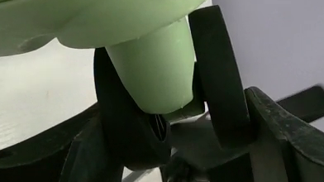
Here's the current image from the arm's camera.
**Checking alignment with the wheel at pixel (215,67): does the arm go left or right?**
right

